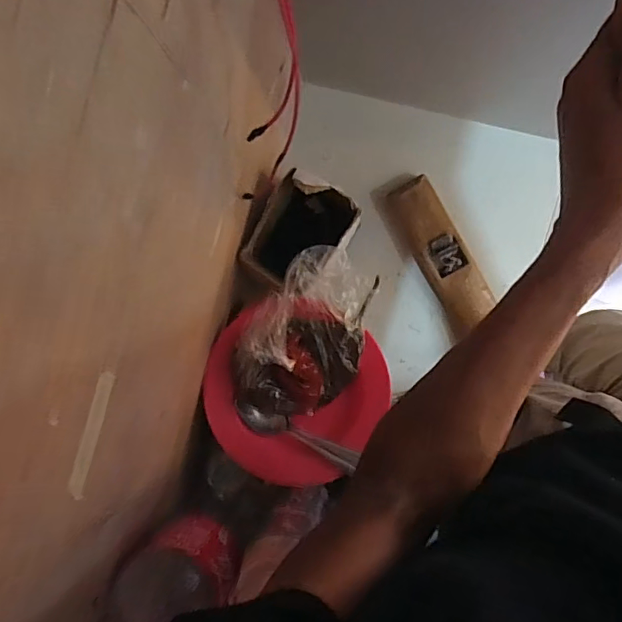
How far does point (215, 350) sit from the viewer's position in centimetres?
58.2

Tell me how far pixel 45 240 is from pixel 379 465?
27.2cm

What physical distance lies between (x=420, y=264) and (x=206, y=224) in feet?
0.96

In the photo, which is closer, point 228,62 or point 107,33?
point 107,33

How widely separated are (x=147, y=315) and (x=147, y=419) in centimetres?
11.7

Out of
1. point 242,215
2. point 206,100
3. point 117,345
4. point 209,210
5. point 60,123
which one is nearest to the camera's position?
point 60,123

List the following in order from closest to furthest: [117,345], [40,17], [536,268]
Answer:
[40,17] < [536,268] < [117,345]

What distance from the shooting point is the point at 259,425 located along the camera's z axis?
0.58 meters

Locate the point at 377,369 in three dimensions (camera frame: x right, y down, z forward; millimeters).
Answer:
(76, 67, 574)

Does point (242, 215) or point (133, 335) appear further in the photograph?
point (242, 215)

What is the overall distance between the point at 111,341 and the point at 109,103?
15.9 cm

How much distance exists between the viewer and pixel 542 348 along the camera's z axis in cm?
33.1

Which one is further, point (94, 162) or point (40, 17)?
point (94, 162)

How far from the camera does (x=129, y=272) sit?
1.175 feet

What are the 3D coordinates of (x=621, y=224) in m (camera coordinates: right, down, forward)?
(0.180, -0.049, 0.296)

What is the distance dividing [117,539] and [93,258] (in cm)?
29.3

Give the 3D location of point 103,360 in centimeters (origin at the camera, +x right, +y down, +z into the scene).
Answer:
(-14.7, 3.6, 35.6)

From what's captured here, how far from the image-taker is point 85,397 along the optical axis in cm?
34.9

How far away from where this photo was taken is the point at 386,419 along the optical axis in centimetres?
39.5

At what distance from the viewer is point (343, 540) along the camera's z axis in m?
0.32

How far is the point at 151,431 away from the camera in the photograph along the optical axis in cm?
48.5

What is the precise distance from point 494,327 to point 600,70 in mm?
163

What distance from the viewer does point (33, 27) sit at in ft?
0.75
